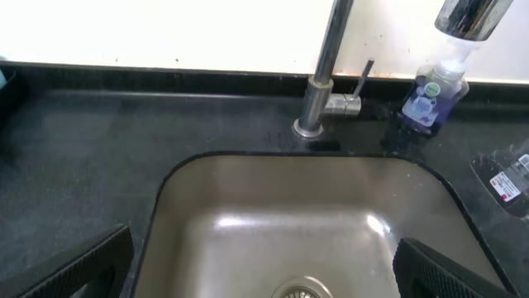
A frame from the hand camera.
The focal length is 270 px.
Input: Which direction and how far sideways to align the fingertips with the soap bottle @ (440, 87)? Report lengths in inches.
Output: About 10.5 inches to the right.
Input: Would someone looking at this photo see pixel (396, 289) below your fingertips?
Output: Yes.
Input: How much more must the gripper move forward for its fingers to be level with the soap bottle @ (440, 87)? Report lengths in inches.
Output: About 13.8 inches.
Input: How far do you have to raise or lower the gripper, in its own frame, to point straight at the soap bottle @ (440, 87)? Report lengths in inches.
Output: You'd move 1.3 inches down.
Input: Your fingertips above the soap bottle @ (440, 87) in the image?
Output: No.
